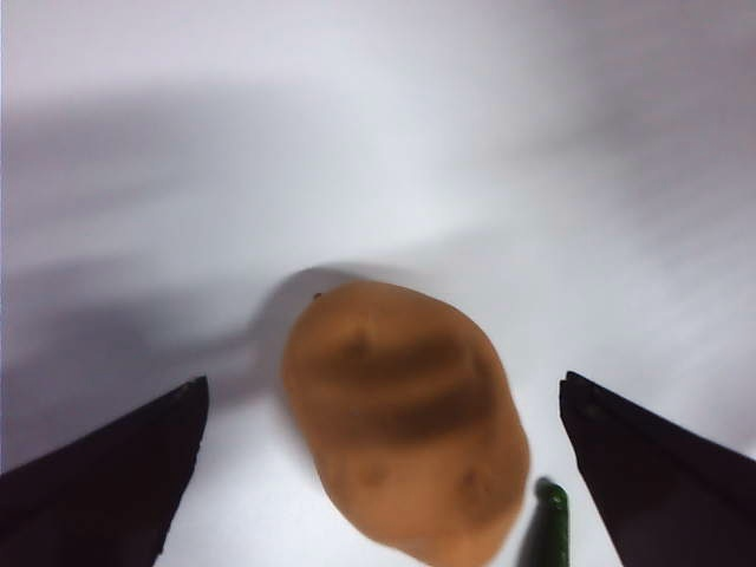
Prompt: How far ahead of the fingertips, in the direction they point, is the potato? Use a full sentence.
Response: Only counting the approach direction, the potato is forward of the fingertip plane by 12 millimetres.

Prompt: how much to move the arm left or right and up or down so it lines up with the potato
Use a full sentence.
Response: Lining up the fingers on the potato means moving them 5 millimetres to the right and 12 millimetres down.

